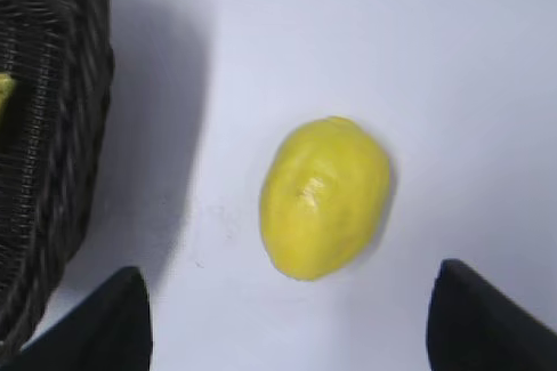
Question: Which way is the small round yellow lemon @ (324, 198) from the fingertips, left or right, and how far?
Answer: 1.8 centimeters to the right or so.

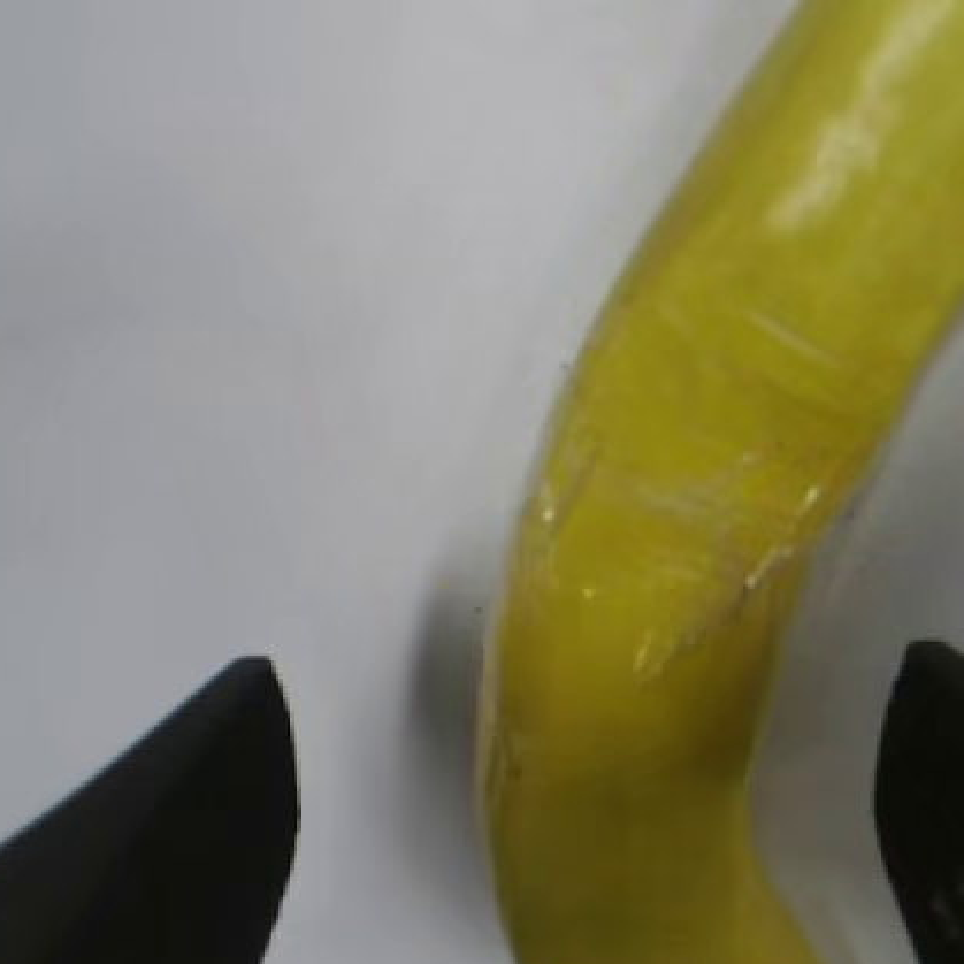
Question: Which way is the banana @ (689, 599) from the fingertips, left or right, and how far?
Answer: 1.3 centimeters to the right or so.

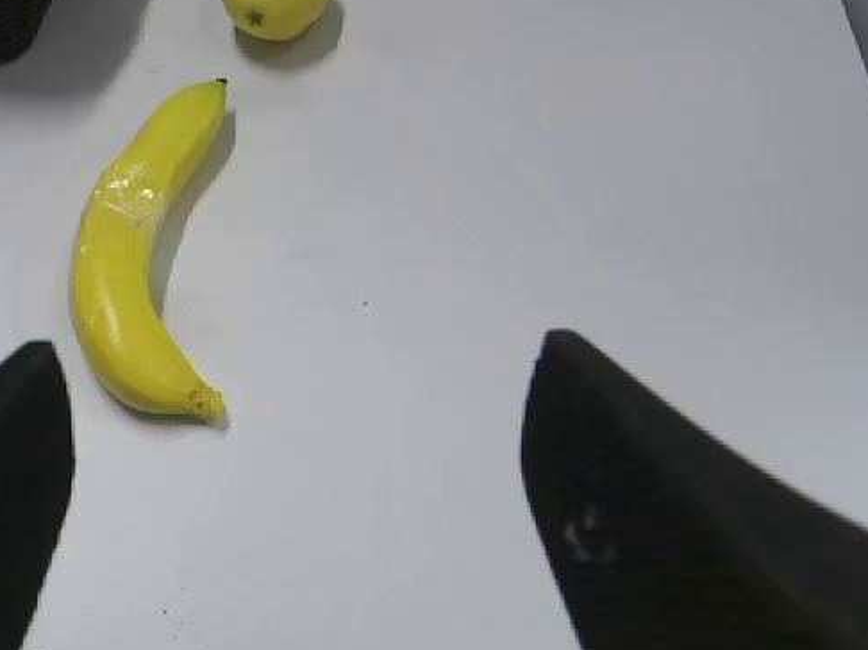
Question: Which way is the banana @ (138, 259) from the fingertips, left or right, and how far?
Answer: 6.7 centimeters to the left or so.

